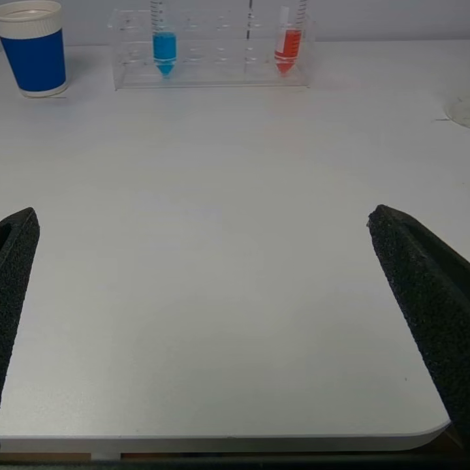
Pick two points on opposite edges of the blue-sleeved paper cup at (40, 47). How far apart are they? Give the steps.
Physical span ≈ 6.3 cm
Opposite edges: (5, 50), (63, 46)
Span in pixels = √((63 − 5)² + (50 − 46)²) = 58 px
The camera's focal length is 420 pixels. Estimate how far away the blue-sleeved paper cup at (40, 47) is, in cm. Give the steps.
Distance from the camera = focal length × physical span ÷ span in pixels = 420 × 6.3 ÷ 58 = 45.6 cm
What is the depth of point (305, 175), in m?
0.368
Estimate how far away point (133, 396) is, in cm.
22.0
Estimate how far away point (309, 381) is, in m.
0.224
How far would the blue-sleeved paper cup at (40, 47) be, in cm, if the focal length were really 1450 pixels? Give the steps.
Distance from the camera = focal length × physical span ÷ span in pixels = 1450 × 6.3 ÷ 58 = 157.5 cm
